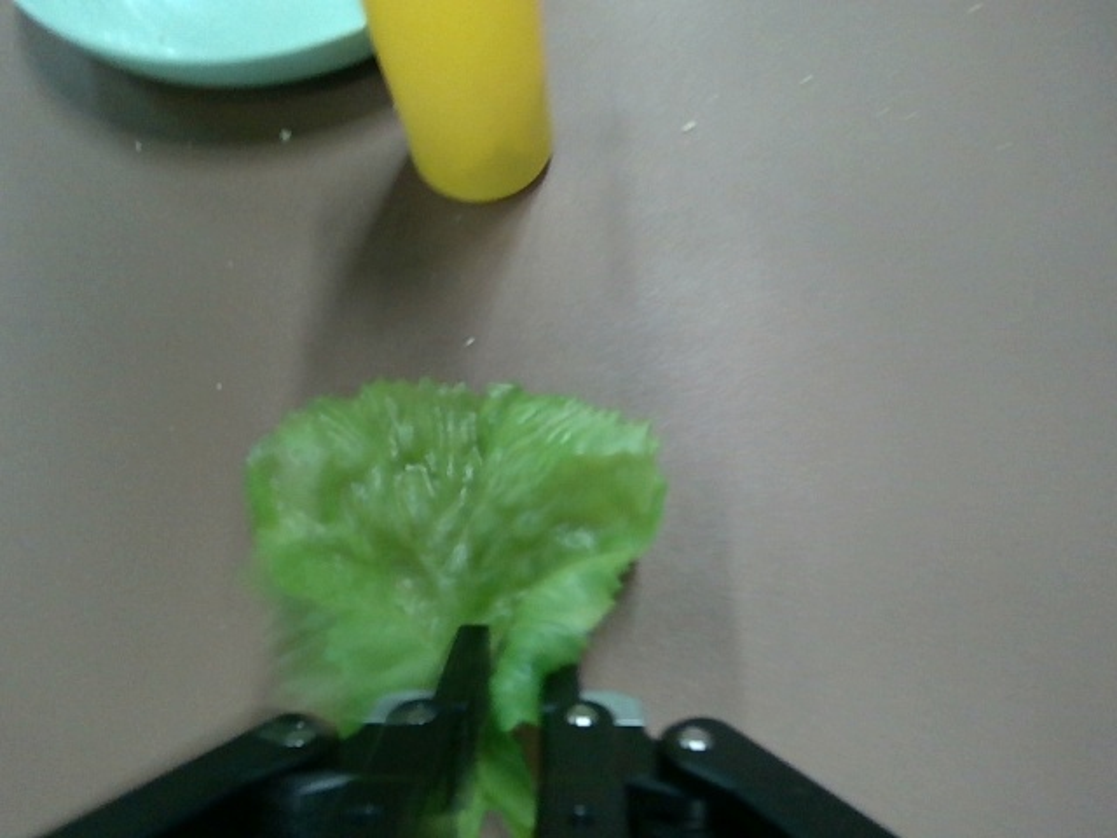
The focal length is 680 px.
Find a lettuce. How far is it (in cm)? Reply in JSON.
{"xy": [424, 507], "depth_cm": 15.3}
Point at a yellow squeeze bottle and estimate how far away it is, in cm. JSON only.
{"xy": [463, 68], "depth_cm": 16.7}
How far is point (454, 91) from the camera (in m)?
0.173
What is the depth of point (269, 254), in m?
0.212
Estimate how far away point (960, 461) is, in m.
0.177
